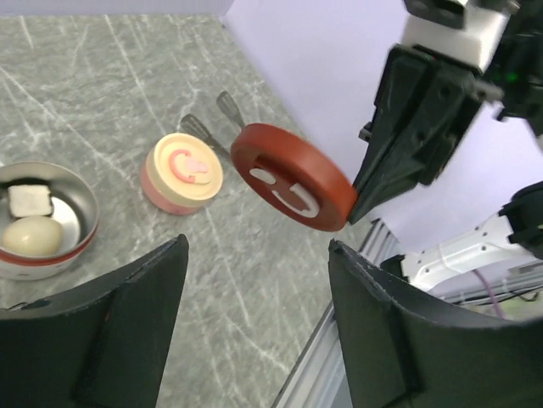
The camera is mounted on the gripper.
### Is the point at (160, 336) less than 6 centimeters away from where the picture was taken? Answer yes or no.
no

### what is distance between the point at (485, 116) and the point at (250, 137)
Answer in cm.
approximately 68.5 centimeters

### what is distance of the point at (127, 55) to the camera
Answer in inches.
approximately 24.0 inches

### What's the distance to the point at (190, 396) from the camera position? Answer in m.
approximately 0.425 meters

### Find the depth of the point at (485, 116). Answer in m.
approximately 0.710 meters

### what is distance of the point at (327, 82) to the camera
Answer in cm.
approximately 84.7 centimeters

